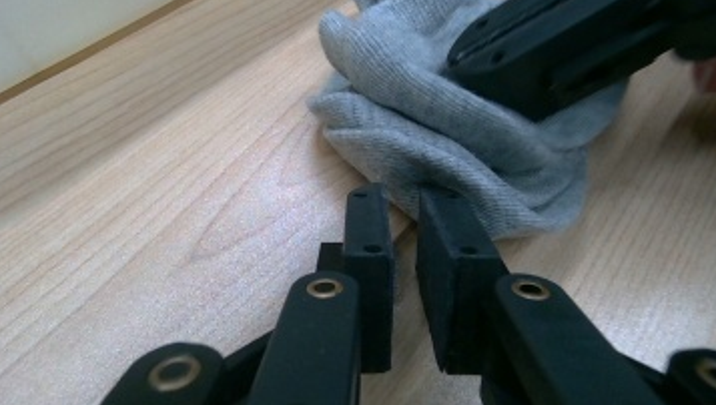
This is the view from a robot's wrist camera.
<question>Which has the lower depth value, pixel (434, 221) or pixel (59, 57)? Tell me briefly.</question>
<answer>Pixel (434, 221).</answer>
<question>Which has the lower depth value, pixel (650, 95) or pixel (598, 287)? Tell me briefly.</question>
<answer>Pixel (598, 287).</answer>
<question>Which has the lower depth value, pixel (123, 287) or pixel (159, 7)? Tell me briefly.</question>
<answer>Pixel (123, 287).</answer>
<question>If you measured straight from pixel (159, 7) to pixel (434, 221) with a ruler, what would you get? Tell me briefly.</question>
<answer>Roughly 0.134 m.</answer>
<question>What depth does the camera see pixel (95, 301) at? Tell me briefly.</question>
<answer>Somewhere near 0.104 m.</answer>
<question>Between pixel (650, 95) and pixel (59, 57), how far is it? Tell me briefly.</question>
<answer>approx 0.196 m</answer>
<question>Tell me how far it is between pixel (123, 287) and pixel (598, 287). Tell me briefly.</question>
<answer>approx 0.119 m</answer>
